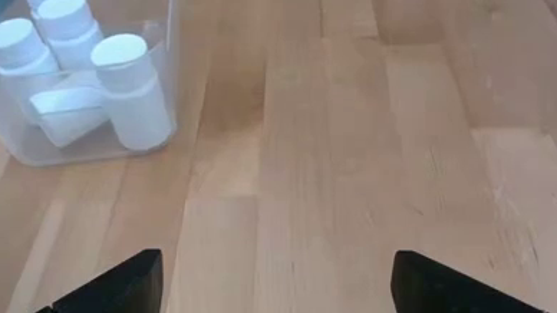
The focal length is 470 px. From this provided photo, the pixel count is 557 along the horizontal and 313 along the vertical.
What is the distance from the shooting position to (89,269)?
25.8 centimetres

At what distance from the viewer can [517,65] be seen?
1.236 ft

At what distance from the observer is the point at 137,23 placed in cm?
44.4

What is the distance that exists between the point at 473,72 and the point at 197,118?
210mm

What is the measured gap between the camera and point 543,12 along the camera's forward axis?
1.388ft

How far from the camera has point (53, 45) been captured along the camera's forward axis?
1.067 feet

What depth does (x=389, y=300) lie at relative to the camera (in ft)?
0.80

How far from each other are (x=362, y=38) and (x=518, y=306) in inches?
13.96

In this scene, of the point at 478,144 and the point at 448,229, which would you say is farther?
the point at 478,144

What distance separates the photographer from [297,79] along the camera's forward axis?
37.6cm

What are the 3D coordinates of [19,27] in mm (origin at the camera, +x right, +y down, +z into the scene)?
(-182, -91, 312)

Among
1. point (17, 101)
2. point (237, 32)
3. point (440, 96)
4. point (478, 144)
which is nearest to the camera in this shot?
point (17, 101)

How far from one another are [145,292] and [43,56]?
0.952 ft

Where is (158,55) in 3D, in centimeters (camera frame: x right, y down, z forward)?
(-7.6, -6.3, 29.0)

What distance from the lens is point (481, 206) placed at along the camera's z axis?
0.940ft

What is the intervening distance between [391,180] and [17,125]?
0.24 m

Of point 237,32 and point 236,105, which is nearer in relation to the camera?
point 236,105

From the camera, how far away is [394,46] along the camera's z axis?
40.0cm

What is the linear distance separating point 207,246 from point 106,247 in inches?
2.44

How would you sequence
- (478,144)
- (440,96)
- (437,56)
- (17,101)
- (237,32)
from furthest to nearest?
(237,32) > (437,56) > (440,96) > (478,144) > (17,101)

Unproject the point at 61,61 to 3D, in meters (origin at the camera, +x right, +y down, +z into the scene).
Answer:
(-0.161, -0.071, 0.332)

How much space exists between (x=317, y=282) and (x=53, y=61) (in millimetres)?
245

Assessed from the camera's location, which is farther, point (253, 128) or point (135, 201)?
point (253, 128)
